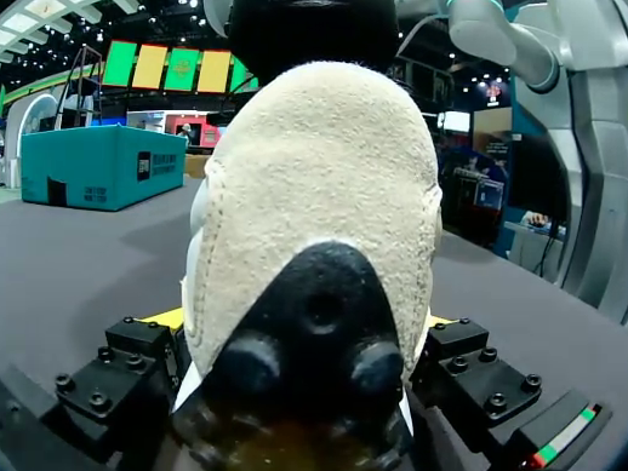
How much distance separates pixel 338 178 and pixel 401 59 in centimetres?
281.7

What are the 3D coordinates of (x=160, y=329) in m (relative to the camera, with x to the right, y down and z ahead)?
(-0.052, 0.033, 0.072)

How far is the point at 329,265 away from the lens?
57mm

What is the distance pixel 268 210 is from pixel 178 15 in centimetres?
588.8

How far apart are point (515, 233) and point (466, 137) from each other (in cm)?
409.2

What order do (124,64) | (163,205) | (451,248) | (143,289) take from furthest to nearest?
(124,64)
(163,205)
(451,248)
(143,289)

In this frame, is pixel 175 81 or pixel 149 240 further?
pixel 175 81

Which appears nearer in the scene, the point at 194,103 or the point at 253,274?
the point at 253,274

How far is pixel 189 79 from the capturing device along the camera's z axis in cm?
395.9

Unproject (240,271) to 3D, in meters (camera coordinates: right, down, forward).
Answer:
(-0.017, 0.009, 0.059)

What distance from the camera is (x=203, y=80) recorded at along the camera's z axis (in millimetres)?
4022

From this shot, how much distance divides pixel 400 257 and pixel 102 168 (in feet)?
1.433

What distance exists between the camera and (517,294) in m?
0.206

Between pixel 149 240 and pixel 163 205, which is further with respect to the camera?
pixel 163 205

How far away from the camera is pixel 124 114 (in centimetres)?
379.5

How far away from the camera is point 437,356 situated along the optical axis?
0.071 meters

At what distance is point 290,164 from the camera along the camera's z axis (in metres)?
0.062

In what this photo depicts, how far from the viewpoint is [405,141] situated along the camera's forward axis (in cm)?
6.4

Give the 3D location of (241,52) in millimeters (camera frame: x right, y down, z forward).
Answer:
(-28, -70, 77)

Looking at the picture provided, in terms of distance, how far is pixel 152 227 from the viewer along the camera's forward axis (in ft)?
0.946

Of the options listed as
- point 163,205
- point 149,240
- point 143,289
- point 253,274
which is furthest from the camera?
point 163,205

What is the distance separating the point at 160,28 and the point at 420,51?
537.7 cm

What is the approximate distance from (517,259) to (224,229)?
1.257 m
